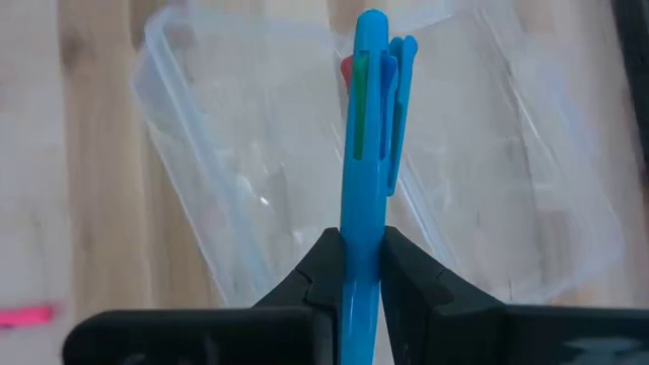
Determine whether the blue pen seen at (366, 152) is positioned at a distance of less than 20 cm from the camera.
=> Yep.
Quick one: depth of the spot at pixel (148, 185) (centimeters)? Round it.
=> 20 cm.
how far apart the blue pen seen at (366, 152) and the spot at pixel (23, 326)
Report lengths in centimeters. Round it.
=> 23 cm.
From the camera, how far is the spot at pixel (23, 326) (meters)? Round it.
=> 0.19 m.
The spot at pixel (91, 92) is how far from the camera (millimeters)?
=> 207 mm.
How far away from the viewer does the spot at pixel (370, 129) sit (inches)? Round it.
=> 4 in.
